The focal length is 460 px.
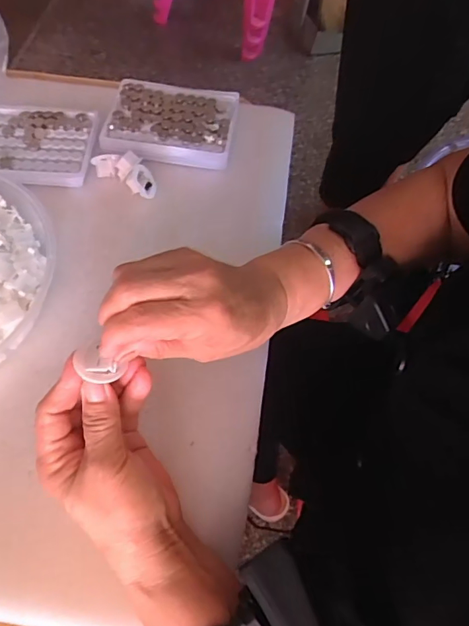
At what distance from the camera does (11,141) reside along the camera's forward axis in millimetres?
466

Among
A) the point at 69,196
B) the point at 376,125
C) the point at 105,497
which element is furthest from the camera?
the point at 376,125

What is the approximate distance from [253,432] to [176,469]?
0.064 meters

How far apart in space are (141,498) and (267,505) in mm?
717

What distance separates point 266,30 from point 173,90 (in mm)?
1446

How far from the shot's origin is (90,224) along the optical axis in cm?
43.4

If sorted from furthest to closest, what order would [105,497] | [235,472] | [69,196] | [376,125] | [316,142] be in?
[316,142]
[376,125]
[69,196]
[235,472]
[105,497]

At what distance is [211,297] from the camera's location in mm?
264

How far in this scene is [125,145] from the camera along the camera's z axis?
18.31 inches

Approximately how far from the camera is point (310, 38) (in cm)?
181.0

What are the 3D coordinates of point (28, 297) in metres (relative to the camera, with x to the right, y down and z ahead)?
(-0.171, -0.013, 0.376)

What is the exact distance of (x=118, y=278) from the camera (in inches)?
10.53

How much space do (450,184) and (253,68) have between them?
5.272ft

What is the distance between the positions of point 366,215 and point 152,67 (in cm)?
165.5

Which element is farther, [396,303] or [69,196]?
[69,196]

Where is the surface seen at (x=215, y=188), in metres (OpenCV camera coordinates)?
(-0.020, -0.127, 0.476)

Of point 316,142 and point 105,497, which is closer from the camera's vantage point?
point 105,497

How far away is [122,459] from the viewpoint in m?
0.270

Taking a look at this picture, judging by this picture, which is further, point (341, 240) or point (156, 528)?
point (341, 240)

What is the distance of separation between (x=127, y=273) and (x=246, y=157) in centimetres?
27.3

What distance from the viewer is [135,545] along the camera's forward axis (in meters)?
0.259

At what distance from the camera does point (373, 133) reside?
103.2cm

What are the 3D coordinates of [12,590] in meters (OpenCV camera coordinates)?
(-0.139, 0.174, 0.279)
